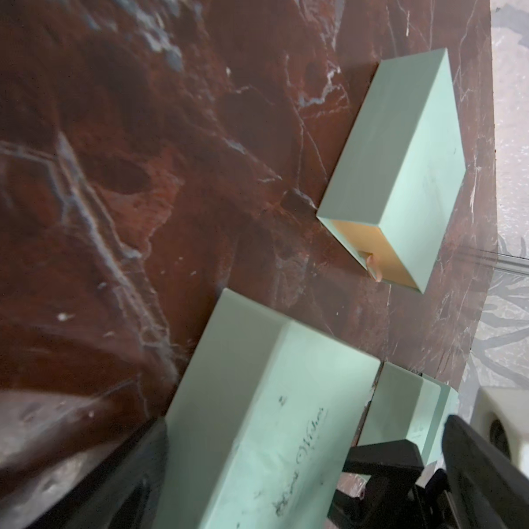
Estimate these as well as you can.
How far laterally do the gripper fingers have to travel to be aligned with the box located at column 395, row 184?
1: 4 centimetres to the right
2: 4 centimetres to the left
1: 4 centimetres to the right
In the direction the gripper is pointing, how far off is the box located at column 395, row 184?
1: 4 centimetres
2: 1 centimetre
3: 2 centimetres
4: 7 centimetres
4: 7 centimetres
